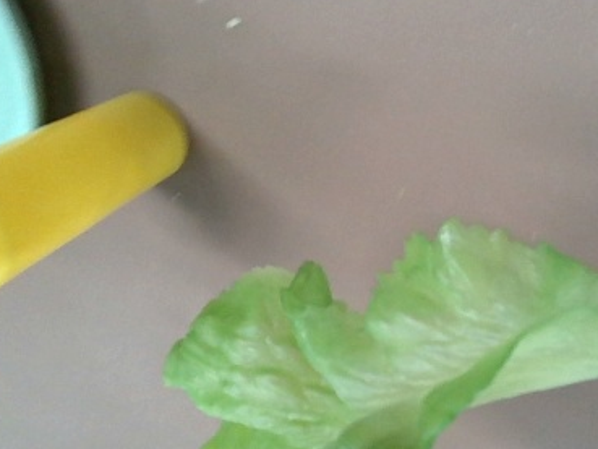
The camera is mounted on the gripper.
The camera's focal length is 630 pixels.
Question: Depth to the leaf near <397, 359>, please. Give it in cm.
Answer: ~13.7 centimeters

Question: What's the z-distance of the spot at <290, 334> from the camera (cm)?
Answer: ~15.4 centimeters

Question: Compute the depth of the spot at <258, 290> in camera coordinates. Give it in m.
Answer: ~0.164 meters

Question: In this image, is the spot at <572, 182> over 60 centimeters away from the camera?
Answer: No

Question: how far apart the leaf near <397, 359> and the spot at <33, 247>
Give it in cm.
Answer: ~17.1 centimeters

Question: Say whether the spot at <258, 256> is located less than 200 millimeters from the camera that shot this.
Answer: No

